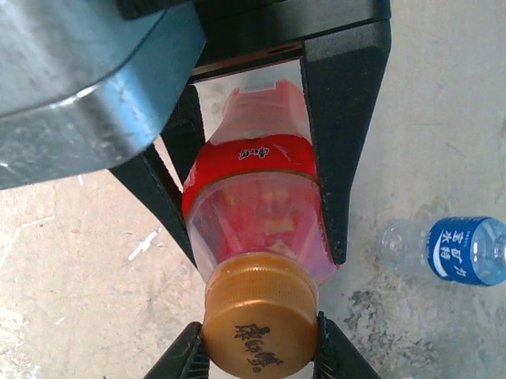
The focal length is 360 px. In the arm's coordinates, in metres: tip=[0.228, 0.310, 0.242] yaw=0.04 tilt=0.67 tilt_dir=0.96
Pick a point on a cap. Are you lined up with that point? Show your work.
Cap: pixel (260, 329)
Where the gripper would land if lowered vertically: (261, 339)
Offset right in the picture ~ -0.005 m
Offset up in the picture ~ 0.006 m
Picture right, in the arm's axes = (cos(yaw), sin(yaw)) = (cos(0.04), sin(0.04)) = (0.999, 0.040)
Picture up, in the arm's axes = (-sin(yaw), cos(yaw)) = (-0.040, 0.999)
Move = offset right * picture right + offset up * picture up = -0.005 * (0.999, 0.040) + 0.006 * (-0.040, 0.999) = (-0.005, 0.006) m
Goal = tip + move = (0.228, 0.310) + (-0.005, 0.006) = (0.223, 0.316) m
Length of the move = sqrt((-0.005)**2 + 0.006**2) = 0.008 m
Lined up (within 0.02 m)? 0.008 < 0.02, so yes
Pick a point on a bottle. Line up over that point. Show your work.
Bottle: pixel (250, 187)
Where the gripper would land if lowered vertically: (261, 339)
Offset right in the picture ~ 0.005 m (measured in the arm's xy plane; from this camera angle, the point appears left of the landing spot)
Offset up in the picture ~ 0.043 m
Picture right, in the arm's axes = (cos(yaw), sin(yaw)) = (cos(0.04), sin(0.04)) = (0.999, 0.040)
Picture up, in the arm's axes = (-sin(yaw), cos(yaw)) = (-0.040, 0.999)
Move = offset right * picture right + offset up * picture up = 0.005 * (0.999, 0.040) + 0.043 * (-0.040, 0.999) = (0.003, 0.043) m
Goal = tip + move = (0.228, 0.310) + (0.003, 0.043) = (0.231, 0.353) m
Length of the move = sqrt(0.003**2 + 0.043**2) = 0.043 m
Already lined up (within 0.02 m)? 0.043 >= 0.02, so no
